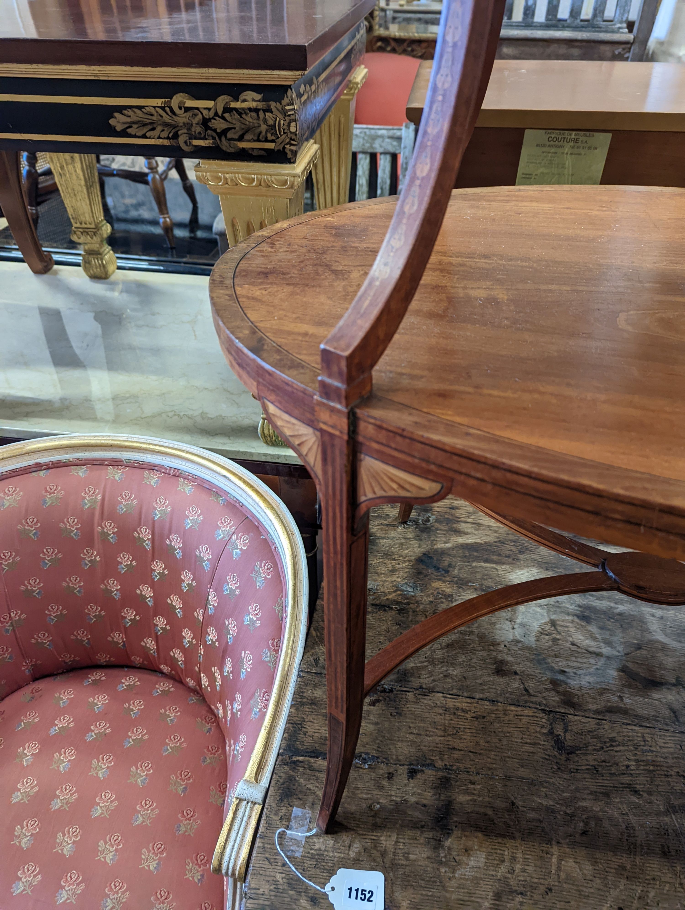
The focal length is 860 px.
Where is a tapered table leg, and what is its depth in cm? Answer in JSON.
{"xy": [342, 612], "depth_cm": 131.2}
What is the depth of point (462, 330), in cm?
125.6
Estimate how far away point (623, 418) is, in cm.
112.3
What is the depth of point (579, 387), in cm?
116.3
